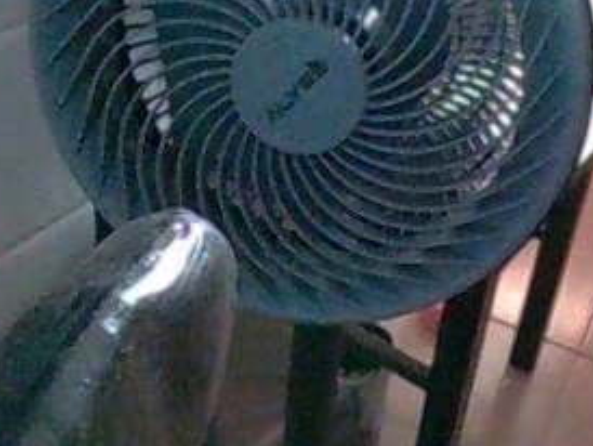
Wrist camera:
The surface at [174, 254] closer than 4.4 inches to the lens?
yes
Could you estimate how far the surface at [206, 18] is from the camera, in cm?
39.5 centimeters
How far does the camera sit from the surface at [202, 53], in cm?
40.4 centimeters
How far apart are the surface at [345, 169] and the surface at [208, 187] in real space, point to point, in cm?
6.8 centimeters
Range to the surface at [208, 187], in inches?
16.8 inches
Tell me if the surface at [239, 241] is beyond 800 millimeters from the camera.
no
